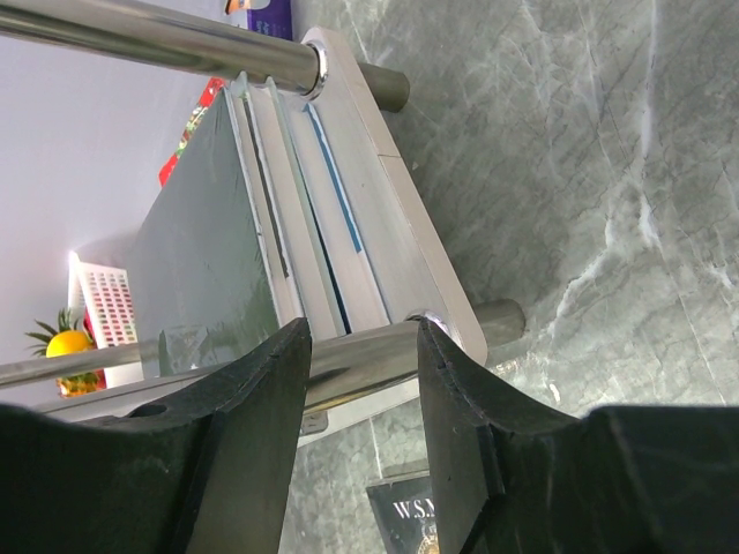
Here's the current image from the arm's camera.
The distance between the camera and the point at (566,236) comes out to 216 mm.
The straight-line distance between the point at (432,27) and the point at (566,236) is 147 mm.
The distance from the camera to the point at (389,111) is 291 mm.
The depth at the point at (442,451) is 90 mm.
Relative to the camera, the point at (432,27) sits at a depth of 264 mm.
